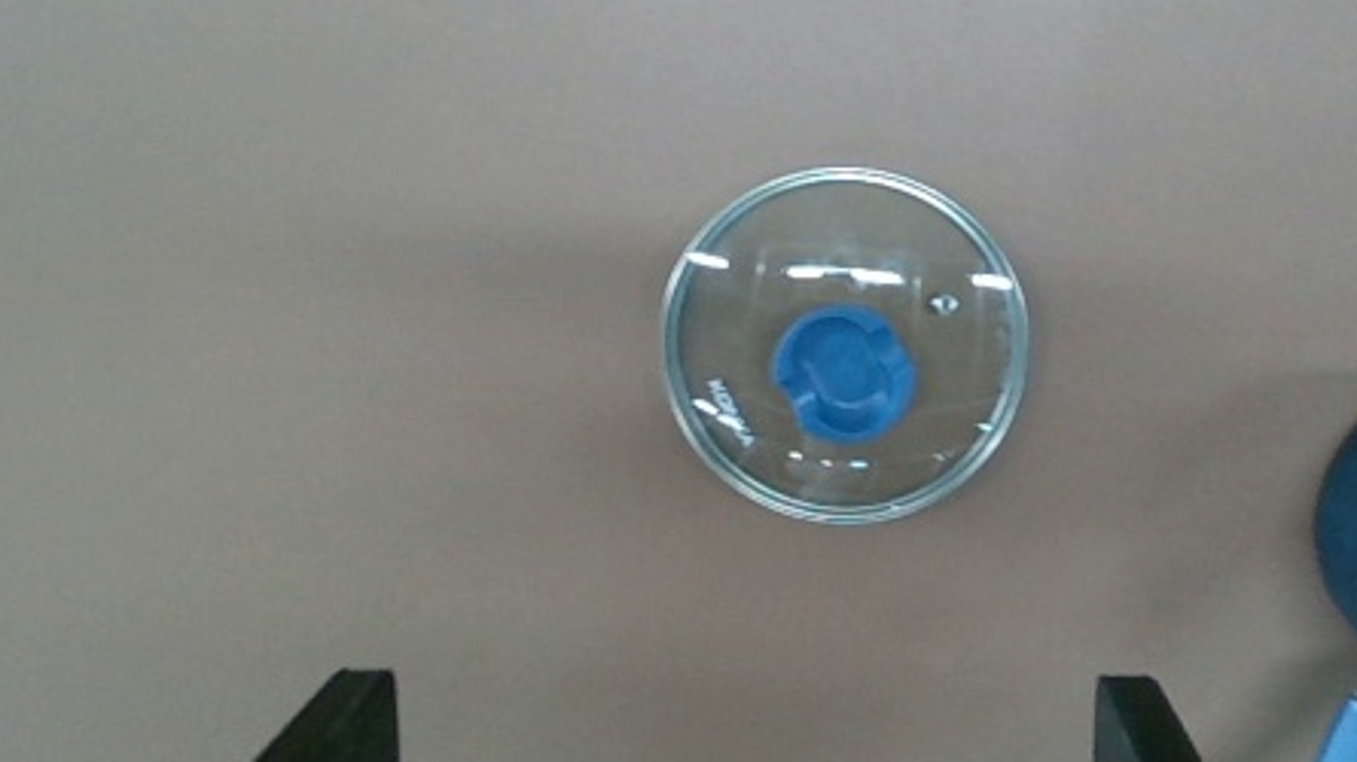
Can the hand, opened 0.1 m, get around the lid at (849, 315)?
Nope.
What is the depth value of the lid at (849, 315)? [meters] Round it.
0.50 m.
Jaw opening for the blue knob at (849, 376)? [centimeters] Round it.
5 cm.
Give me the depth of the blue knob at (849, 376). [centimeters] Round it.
51 cm.
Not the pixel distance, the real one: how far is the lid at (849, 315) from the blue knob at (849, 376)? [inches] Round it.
1 in.
